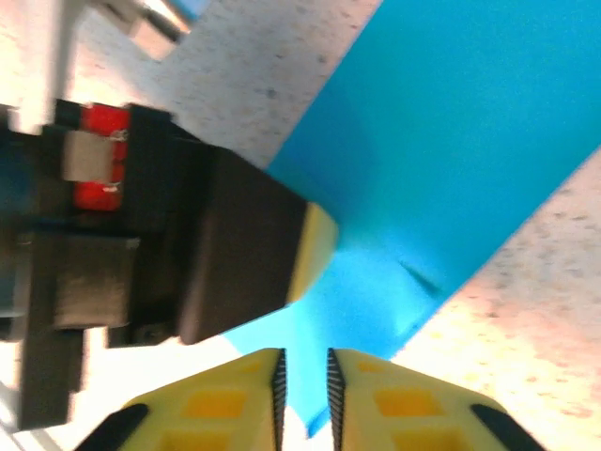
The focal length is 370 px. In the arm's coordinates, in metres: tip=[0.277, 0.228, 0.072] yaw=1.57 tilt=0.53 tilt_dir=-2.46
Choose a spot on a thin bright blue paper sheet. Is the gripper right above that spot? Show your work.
Thin bright blue paper sheet: at (457, 112)
Spot straight below the gripper: (360, 302)
Gap right in the image ≈ 0.037 m
Gap up in the image ≈ 0.075 m
Image right, in the arm's axes = (cos(yaw), sin(yaw)) = (cos(1.57), sin(1.57)) = (0.001, 1.000)
Image up, in the arm's axes = (-sin(yaw), cos(yaw)) = (-1.000, 0.001)
Move = gap right · image right + gap up · image up = 0.037 · (0.001, 1.000) + 0.075 · (-1.000, 0.001) = (-0.075, 0.037) m
New position = tip + move = (0.277, 0.228) + (-0.075, 0.037) = (0.202, 0.265) m
Length of the move = √((-0.075)² + 0.037²) = 0.084 m
Lined up (within 0.02 m)? 0.084 ≥ 0.02, so no
